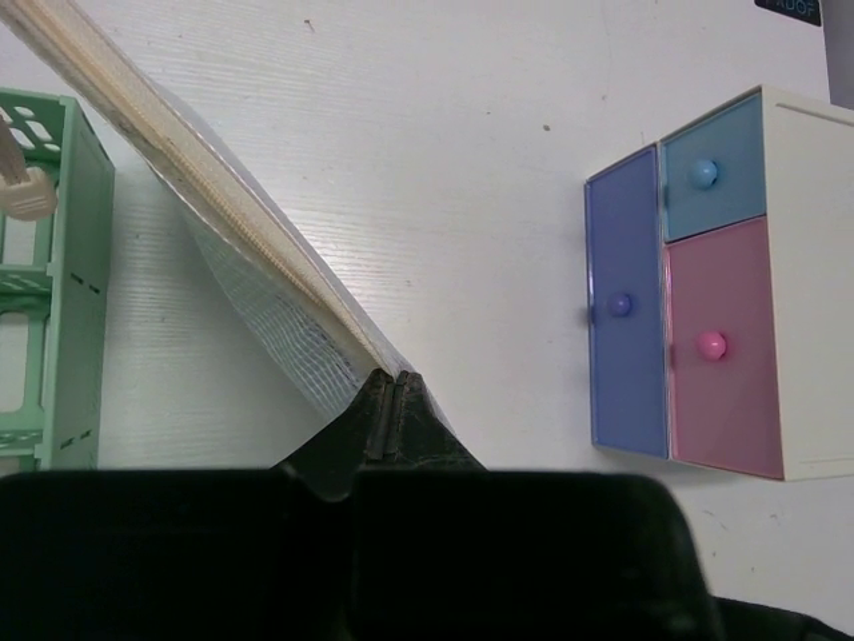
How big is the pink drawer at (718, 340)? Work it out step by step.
Physical size ≈ 14.8 cm
Edges: (712, 232), (727, 469)
Apparent size = √((727 - 712)² + (469 - 232)²) = 237 px
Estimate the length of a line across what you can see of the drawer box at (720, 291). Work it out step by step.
Physical size ≈ 22.7 cm
Edges: (720, 107), (720, 468)
Apparent size = 468 - 107 = 361 px
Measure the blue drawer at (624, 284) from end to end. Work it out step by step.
Physical size ≈ 22.3 cm
Edges: (620, 163), (630, 450)
Apparent size = √((630 - 620)² + (450 - 163)²) = 287 px
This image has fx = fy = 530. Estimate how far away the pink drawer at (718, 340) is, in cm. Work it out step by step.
Depth = focal length × physical size / apparent size = 530 × 14.8 / 237 = 33.1 cm
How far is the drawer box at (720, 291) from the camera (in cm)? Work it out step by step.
Depth = focal length × physical size / apparent size = 530 × 22.7 / 361 = 33.3 cm
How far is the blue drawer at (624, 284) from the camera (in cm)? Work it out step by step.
Depth = focal length × physical size / apparent size = 530 × 22.3 / 287 = 41.2 cm
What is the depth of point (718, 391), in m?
0.324
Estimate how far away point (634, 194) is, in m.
0.399
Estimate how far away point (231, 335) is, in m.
0.338
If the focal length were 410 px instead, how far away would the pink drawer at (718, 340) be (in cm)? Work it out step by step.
Depth = focal length × physical size / apparent size = 410 × 14.8 / 237 = 25.6 cm
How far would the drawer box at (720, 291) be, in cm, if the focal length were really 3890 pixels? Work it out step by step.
Depth = focal length × physical size / apparent size = 3890 × 22.7 / 361 = 244.6 cm
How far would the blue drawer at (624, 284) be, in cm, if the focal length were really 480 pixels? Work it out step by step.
Depth = focal length × physical size / apparent size = 480 × 22.3 / 287 = 37.3 cm
